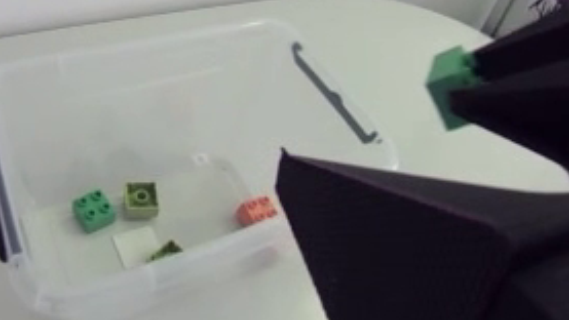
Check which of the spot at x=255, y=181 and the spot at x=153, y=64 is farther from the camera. The spot at x=255, y=181.
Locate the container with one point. x=132, y=46
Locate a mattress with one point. I can't tell, because I don't see any mattress.
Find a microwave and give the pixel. I'd need a view that shows the microwave, and this one doesn't.
